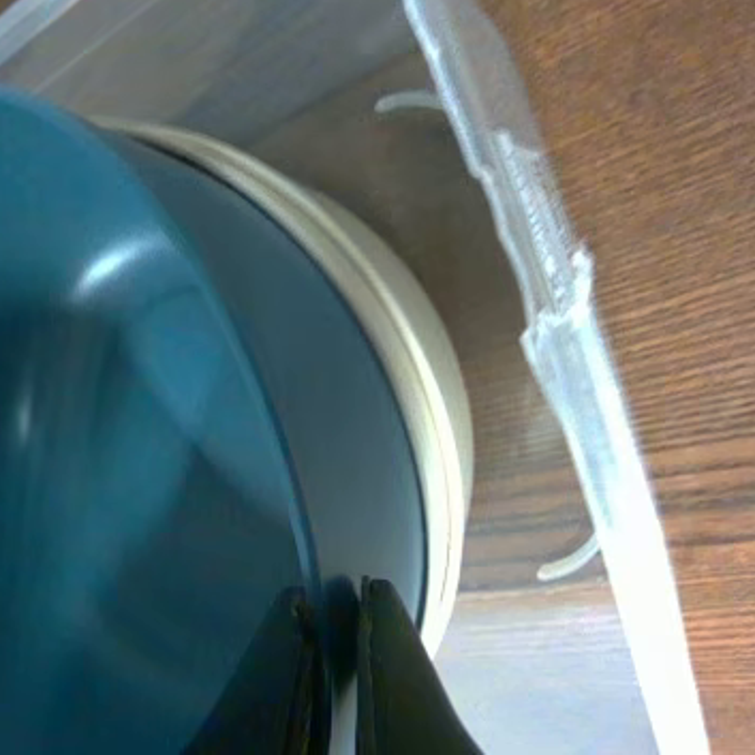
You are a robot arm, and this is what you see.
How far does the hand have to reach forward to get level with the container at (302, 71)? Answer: Around 0.150 m
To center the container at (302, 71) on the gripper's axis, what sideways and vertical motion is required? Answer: Left by 0.005 m, up by 0.066 m
